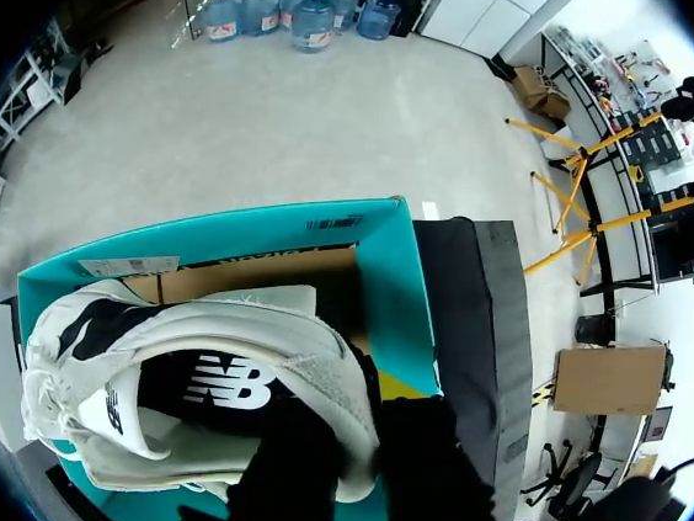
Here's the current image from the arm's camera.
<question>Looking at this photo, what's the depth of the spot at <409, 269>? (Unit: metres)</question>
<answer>0.178 metres</answer>
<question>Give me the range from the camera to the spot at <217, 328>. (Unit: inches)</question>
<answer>2.9 inches</answer>
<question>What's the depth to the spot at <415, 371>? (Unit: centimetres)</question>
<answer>18.5 centimetres</answer>
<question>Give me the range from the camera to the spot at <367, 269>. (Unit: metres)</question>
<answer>0.276 metres</answer>
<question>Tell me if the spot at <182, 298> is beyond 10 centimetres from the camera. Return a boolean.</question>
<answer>true</answer>
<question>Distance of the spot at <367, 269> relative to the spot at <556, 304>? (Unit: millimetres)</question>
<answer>1817 millimetres</answer>
